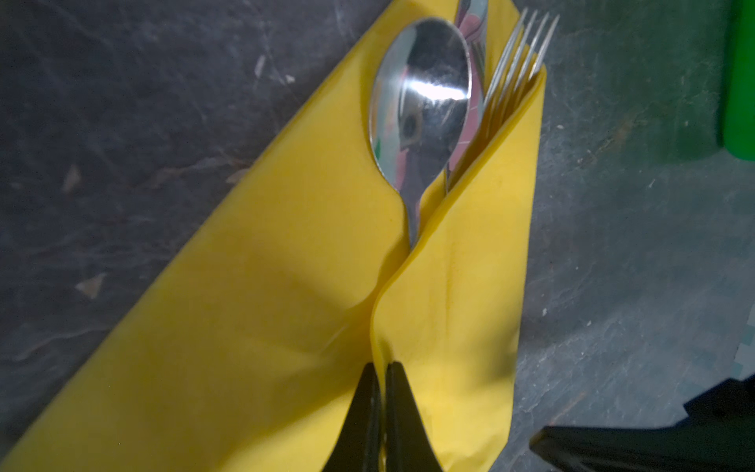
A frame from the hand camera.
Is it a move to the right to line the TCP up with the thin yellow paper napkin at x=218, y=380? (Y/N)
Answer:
N
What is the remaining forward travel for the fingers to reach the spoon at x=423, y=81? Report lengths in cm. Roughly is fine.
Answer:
3 cm
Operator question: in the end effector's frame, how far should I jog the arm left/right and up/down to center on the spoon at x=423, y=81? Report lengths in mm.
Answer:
right 14 mm, up 89 mm
